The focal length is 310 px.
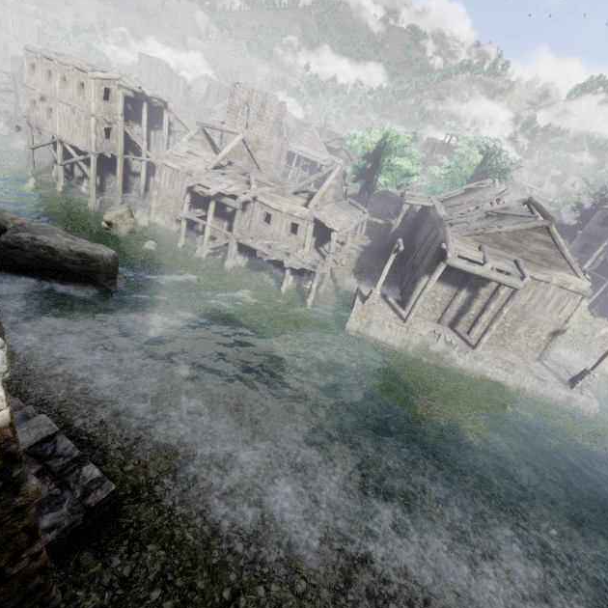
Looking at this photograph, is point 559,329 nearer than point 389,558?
No

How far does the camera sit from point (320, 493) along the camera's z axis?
33.4 feet

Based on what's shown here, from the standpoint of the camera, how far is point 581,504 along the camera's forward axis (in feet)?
42.5

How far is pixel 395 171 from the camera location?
38240 mm

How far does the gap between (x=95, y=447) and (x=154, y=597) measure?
4.45 meters

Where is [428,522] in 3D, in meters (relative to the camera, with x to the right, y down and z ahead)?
(4.19, 7.32, 10.32)

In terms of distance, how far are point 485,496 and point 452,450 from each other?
2.03 meters

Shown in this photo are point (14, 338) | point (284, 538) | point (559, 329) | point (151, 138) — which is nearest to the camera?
point (284, 538)

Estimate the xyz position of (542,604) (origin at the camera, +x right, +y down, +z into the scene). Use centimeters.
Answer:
(694, 874, 895)

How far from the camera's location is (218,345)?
1572 centimetres

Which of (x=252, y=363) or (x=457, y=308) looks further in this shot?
(x=457, y=308)

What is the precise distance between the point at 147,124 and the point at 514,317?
34.3 metres

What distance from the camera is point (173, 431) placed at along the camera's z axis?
10.5 m

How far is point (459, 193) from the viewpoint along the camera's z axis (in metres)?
29.2

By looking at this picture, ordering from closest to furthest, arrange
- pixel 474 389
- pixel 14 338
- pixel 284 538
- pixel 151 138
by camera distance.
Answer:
pixel 284 538 < pixel 14 338 < pixel 474 389 < pixel 151 138

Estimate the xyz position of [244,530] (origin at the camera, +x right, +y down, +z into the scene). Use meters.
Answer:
(-1.60, 6.10, 8.31)

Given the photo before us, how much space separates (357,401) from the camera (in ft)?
48.6

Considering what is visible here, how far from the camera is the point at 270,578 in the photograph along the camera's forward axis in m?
7.46

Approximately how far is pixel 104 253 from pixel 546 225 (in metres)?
24.0

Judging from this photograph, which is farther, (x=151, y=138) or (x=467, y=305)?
(x=151, y=138)

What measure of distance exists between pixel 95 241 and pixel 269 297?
13276 millimetres

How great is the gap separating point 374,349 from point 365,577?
12.2m

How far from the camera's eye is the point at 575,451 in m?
15.9
